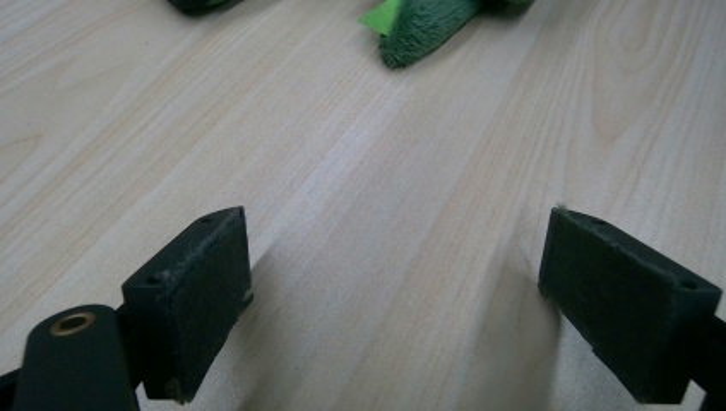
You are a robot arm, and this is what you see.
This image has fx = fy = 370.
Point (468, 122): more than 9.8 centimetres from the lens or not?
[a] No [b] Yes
[b]
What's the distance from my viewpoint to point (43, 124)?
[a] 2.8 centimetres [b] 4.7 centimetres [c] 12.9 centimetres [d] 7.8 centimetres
[c]
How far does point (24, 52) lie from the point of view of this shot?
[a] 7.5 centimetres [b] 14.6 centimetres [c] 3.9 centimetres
[b]
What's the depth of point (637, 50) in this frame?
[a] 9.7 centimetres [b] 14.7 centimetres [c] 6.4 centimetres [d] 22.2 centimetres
[b]
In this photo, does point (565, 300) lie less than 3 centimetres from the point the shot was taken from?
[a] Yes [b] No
[b]
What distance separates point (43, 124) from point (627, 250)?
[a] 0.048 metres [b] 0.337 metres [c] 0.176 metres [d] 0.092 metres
[c]
